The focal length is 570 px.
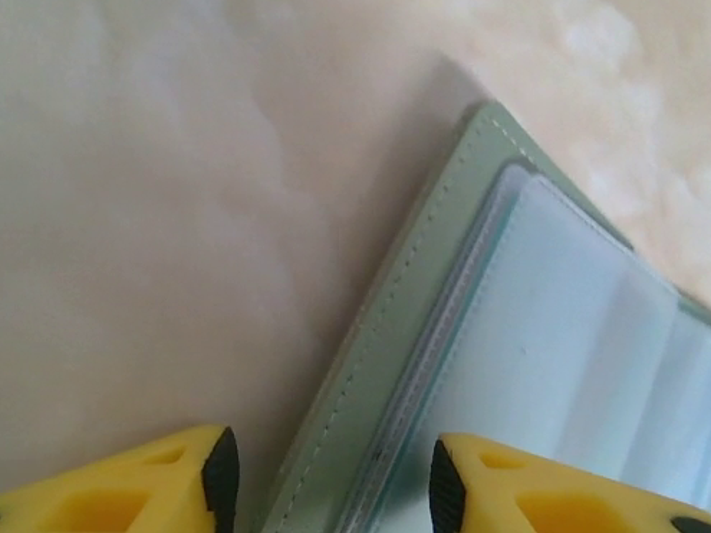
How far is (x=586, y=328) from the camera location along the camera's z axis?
132 mm

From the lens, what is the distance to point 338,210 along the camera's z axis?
0.100m

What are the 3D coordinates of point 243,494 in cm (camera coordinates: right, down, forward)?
(-1.9, 3.9, 9.7)

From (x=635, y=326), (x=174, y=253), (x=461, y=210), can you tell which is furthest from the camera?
(x=635, y=326)

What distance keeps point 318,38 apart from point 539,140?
5.4cm

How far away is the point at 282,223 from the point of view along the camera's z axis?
0.314 feet

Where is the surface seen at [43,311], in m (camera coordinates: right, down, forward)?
(-0.045, 0.006, 0.080)

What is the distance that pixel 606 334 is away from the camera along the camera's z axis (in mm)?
136

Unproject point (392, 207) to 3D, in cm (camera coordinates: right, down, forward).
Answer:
(0.7, -1.1, 10.6)

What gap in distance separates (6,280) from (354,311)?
56 millimetres

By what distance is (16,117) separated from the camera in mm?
76

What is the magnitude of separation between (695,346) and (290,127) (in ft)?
0.412

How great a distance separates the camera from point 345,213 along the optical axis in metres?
0.101

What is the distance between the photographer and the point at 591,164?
0.129 m

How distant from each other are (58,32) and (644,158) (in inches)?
4.99

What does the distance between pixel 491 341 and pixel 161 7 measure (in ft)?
0.282

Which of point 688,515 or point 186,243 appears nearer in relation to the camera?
point 688,515

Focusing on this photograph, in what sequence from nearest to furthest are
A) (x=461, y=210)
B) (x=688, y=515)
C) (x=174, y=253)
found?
(x=688, y=515), (x=174, y=253), (x=461, y=210)

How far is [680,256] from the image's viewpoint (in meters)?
0.147

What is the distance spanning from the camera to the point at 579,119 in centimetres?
12.6

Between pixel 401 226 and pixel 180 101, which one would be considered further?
pixel 401 226

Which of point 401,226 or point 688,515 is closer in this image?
point 688,515
